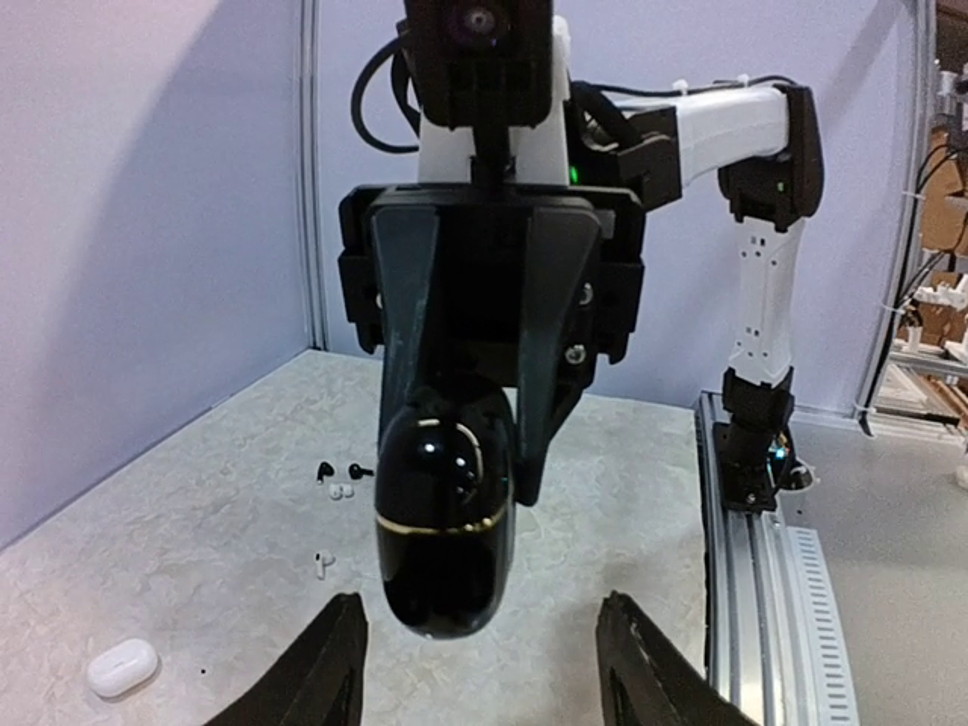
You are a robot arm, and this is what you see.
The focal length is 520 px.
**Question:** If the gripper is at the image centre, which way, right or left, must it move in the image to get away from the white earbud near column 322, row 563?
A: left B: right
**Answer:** B: right

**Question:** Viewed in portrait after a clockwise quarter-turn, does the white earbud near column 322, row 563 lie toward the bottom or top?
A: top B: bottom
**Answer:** A: top

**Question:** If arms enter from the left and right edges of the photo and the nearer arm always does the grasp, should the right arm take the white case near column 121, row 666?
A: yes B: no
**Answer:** B: no

